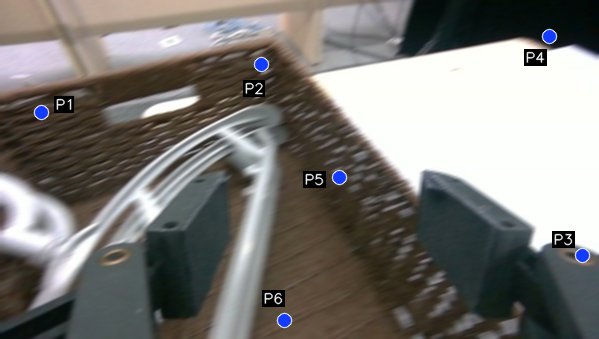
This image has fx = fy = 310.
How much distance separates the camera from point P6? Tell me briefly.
Depth: 0.241 m.
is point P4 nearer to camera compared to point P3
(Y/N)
N
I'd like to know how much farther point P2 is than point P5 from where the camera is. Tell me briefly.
About 0.047 m further away.
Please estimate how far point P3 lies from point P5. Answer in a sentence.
They're about 0.202 m apart.
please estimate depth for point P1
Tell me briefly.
Depth: 0.254 m.
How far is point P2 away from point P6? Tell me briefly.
About 0.237 m, straight-line.
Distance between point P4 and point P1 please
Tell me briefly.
~1.452 m
